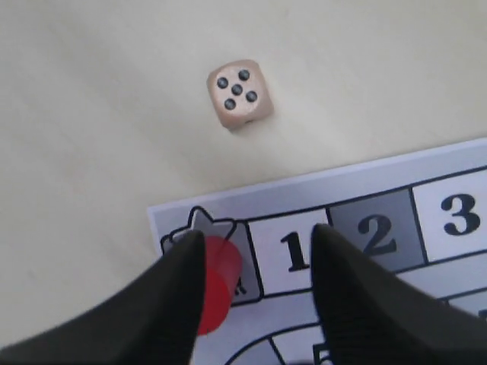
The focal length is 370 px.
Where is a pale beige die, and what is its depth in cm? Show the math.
Position in the image: (246, 103)
Edge pixels: (228, 63), (249, 121)
Span in the image = √((249 - 228)² + (121 - 63)²) = 62 px
Actual span ≈ 3.0 cm
Distance from the camera = focal length × actual span / span in the image = 370 × 3.0 / 62 = 17.9 cm
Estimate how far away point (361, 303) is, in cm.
8.1
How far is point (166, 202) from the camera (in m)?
0.220
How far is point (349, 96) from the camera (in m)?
0.209
